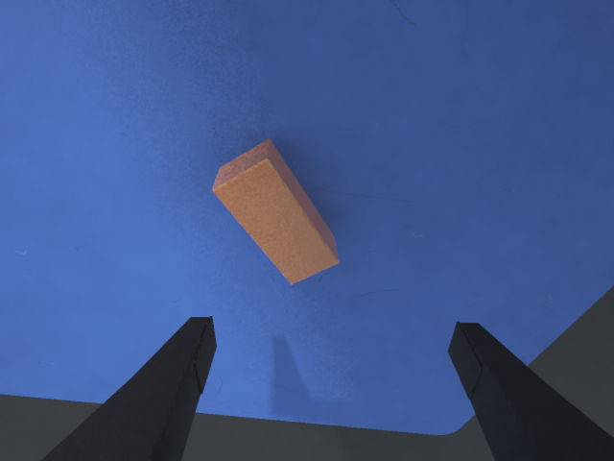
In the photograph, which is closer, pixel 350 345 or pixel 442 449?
pixel 350 345

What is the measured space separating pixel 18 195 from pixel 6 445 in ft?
0.80

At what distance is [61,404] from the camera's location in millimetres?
238

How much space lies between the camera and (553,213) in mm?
164

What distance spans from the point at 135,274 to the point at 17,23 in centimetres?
10.8

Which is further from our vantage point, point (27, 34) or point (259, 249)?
point (259, 249)

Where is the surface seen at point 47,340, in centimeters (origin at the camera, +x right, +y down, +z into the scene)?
(-14.9, 6.3, 19.8)

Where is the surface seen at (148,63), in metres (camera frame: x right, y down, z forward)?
(-0.055, -0.057, 0.119)

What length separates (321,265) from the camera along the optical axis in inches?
5.82

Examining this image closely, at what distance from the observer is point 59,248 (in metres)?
0.16

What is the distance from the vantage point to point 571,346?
8.99 inches

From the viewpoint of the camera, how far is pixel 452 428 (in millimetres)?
285

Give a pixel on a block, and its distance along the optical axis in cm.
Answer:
(276, 212), 13.1 cm

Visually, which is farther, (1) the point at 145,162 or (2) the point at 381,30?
(1) the point at 145,162

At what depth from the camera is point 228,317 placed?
0.637 ft

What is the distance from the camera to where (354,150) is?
0.461ft

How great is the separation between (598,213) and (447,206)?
75 mm

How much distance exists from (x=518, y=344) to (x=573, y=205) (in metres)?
0.10
